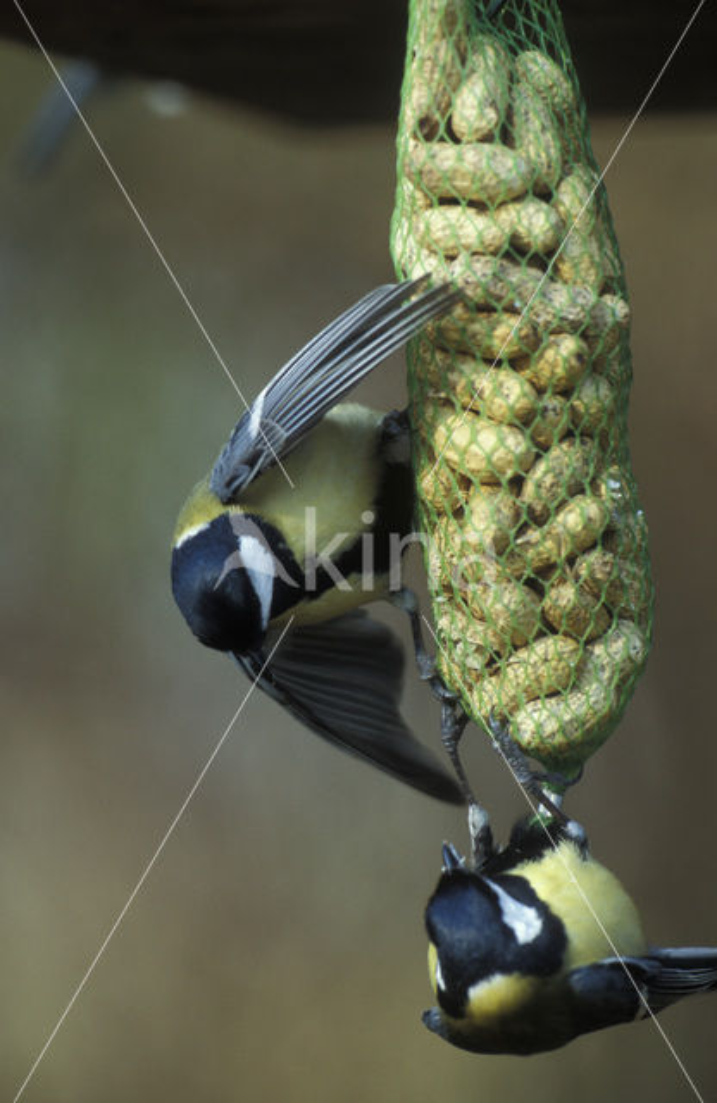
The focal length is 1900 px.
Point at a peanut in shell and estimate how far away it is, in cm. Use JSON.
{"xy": [583, 704], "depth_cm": 42.0}
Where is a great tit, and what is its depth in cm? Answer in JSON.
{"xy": [317, 542], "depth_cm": 44.2}
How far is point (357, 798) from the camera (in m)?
0.66
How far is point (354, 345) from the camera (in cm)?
40.9
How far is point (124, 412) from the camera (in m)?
0.65
